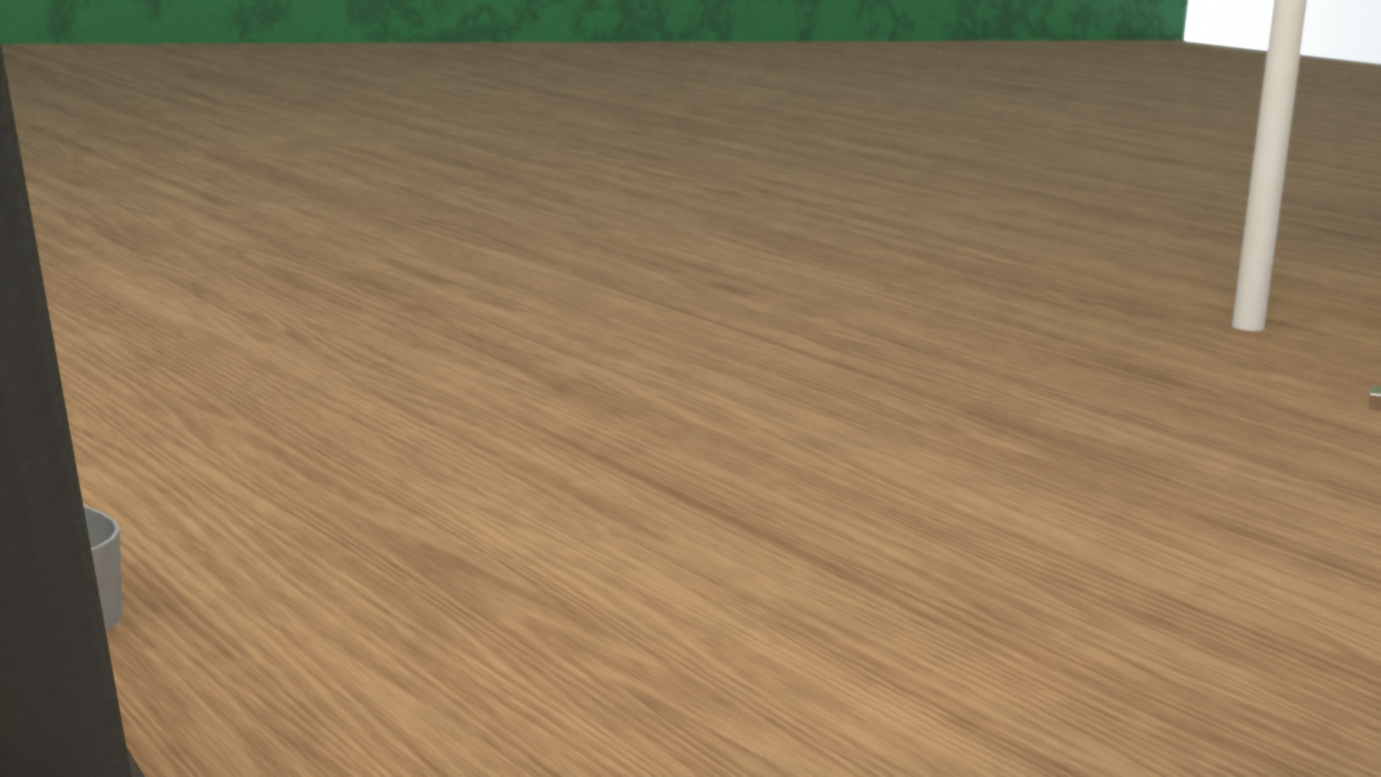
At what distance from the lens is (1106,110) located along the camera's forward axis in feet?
11.587

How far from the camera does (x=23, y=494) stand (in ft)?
1.198

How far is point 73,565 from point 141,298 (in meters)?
1.279

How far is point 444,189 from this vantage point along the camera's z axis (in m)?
2.245

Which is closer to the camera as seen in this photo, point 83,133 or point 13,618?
point 13,618

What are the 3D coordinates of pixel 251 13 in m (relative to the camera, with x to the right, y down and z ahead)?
(-0.895, -0.764, 3.909)

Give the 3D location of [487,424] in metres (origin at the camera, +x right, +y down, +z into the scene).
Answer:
(-0.137, 0.024, 1.296)

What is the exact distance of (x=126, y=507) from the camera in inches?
42.99

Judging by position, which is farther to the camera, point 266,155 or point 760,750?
point 266,155

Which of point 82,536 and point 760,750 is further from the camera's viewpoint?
point 760,750

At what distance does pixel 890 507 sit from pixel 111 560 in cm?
47.1

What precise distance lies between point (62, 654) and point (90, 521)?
602 millimetres

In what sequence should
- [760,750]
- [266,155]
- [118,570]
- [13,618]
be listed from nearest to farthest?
[13,618]
[760,750]
[118,570]
[266,155]

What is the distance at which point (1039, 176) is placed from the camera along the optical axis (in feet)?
8.640

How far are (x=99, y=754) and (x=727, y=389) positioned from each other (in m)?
1.042

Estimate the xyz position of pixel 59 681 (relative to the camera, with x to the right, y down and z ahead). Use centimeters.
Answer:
(-12.4, 5.8, 37.8)

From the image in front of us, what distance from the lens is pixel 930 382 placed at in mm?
1476

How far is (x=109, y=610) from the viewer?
917 mm

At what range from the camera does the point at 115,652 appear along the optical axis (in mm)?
893

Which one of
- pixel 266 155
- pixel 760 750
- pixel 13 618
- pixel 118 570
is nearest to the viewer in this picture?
pixel 13 618

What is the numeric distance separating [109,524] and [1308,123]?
297.8 centimetres

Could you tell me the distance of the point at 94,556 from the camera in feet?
2.950

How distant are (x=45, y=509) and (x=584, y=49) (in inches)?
153.91
